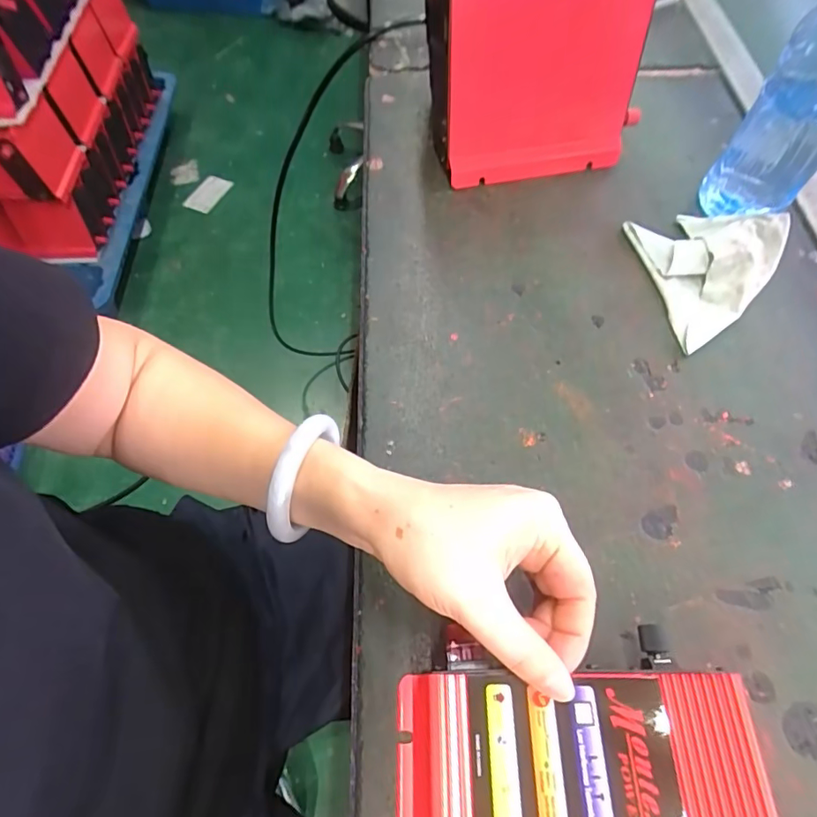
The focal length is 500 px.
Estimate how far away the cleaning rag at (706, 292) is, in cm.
41.1
